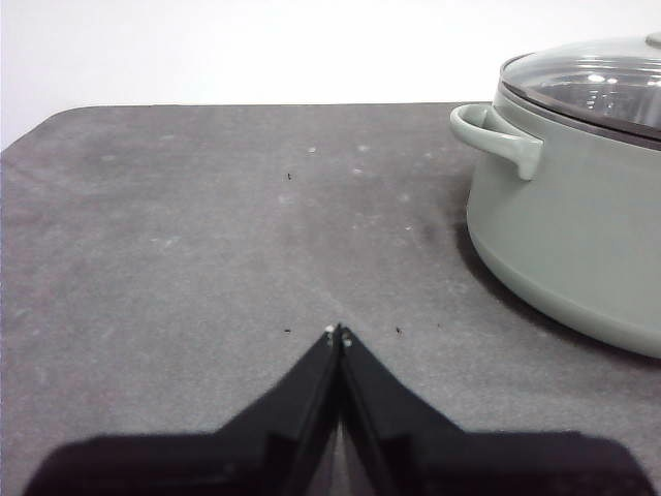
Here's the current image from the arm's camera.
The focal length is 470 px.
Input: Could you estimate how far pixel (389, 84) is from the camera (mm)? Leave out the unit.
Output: 752
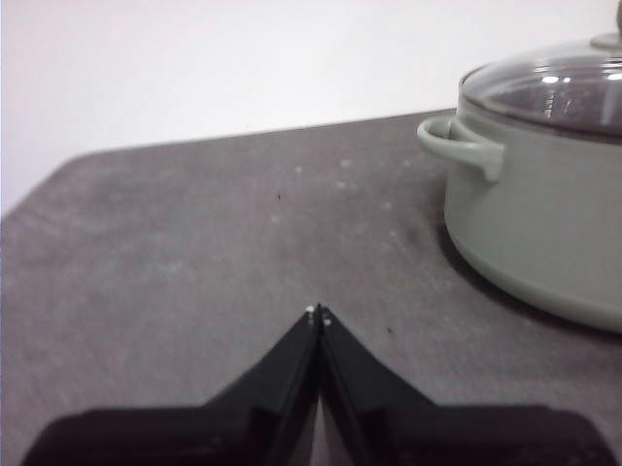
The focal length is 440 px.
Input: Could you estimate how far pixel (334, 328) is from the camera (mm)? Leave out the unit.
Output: 115
